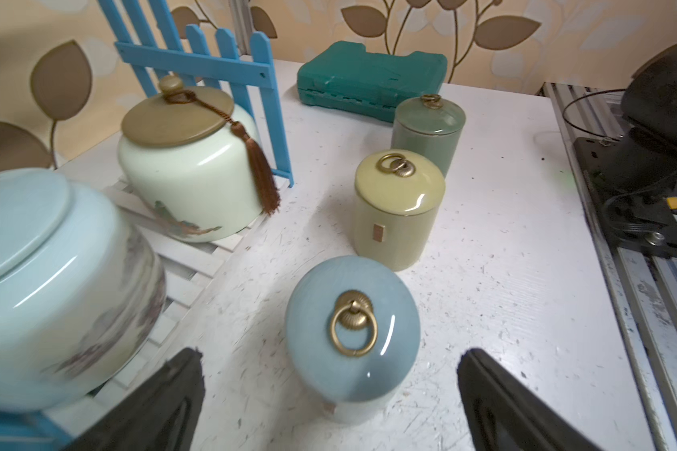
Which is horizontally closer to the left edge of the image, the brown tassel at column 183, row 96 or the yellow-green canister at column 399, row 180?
The brown tassel.
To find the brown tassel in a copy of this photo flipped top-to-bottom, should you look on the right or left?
Left.
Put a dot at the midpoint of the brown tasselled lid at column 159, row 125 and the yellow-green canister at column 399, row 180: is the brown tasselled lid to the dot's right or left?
Left.
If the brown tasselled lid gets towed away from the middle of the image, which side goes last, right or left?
Right.
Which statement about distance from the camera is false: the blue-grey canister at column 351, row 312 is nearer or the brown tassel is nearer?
The brown tassel is nearer.
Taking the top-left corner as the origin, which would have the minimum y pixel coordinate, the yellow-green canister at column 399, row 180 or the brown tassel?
The brown tassel.
